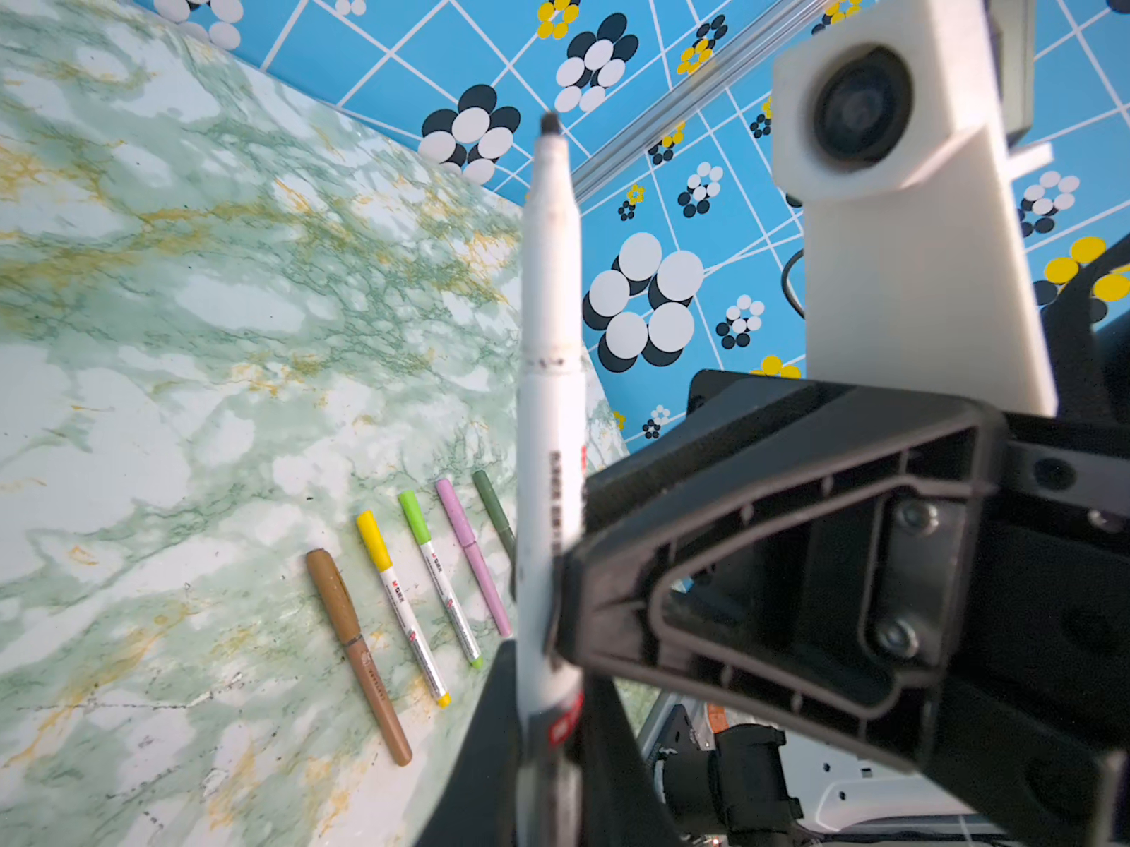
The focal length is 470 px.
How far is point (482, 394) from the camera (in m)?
0.528
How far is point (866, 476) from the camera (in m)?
0.081
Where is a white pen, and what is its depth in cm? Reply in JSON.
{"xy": [551, 407], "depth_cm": 6.7}
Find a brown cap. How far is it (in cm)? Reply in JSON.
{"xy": [321, 566], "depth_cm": 30.2}
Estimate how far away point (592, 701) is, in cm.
7.5
